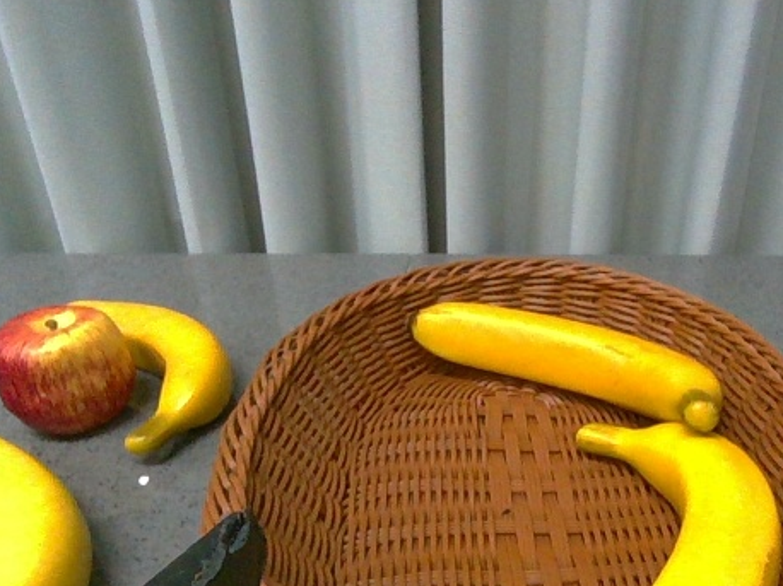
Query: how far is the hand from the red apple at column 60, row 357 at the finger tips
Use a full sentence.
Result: Measured at the fingertips, my distance to the red apple at column 60, row 357 is 34.8 centimetres.
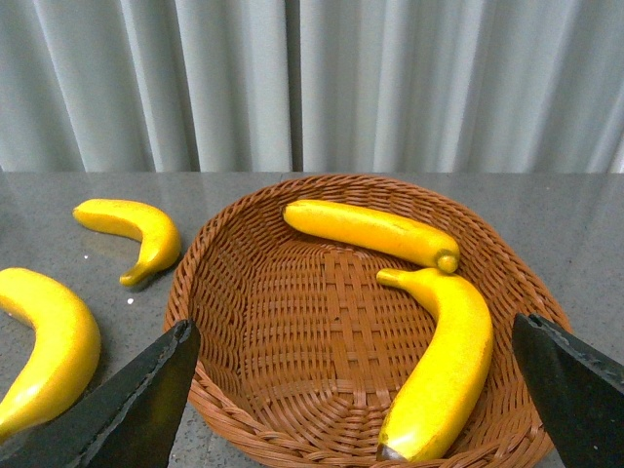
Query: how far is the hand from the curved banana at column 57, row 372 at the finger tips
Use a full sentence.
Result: Measured at the fingertips, my distance to the curved banana at column 57, row 372 is 23.3 centimetres.
